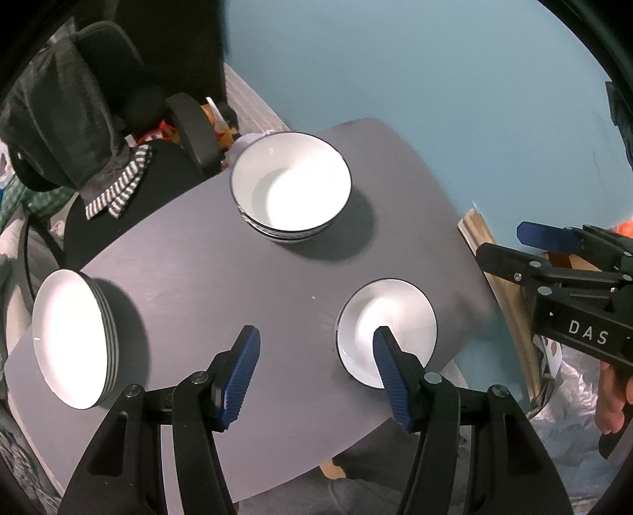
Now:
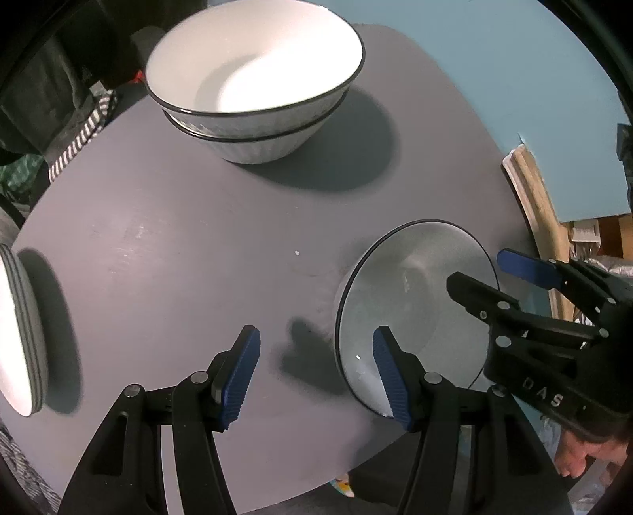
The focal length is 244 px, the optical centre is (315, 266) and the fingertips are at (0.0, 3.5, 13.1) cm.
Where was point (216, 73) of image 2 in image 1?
[263, 180]
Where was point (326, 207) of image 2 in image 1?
[330, 270]
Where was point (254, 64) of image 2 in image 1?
[285, 175]
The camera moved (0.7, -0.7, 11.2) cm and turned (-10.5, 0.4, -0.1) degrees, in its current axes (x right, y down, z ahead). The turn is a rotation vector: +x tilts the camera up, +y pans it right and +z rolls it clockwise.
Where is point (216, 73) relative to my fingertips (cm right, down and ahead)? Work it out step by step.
Match in image 1: (263, 180)
Lens distortion: too large to triangulate
Depth by eye ≈ 11.9 cm
Right of the camera ≈ -6.9 cm
Down from the camera ≈ -13.5 cm
From the fingertips = (right, down, depth) − fingertips = (-6.9, -13.5, 11.9) − (0.0, 3.5, 13.1) = (-6.9, -17.0, -1.2) cm
Would closing now pinch that exact spot? no
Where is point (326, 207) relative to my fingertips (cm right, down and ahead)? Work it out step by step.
Match in image 1: (330, 270)
Lens distortion: too large to triangulate
Depth by eye ≈ 16.0 cm
Right of the camera = (x − centre x) × depth ÷ focal length = (326 − 315) × 16.0 ÷ 244 = 0.7 cm
Down from the camera = (y − centre y) × depth ÷ focal length = (207 − 266) × 16.0 ÷ 244 = -3.9 cm
From the fingertips = (right, down, depth) − fingertips = (0.7, -3.9, 16.0) − (0.0, 3.5, 13.1) = (0.7, -7.4, 2.9) cm
Would closing now pinch that exact spot? no
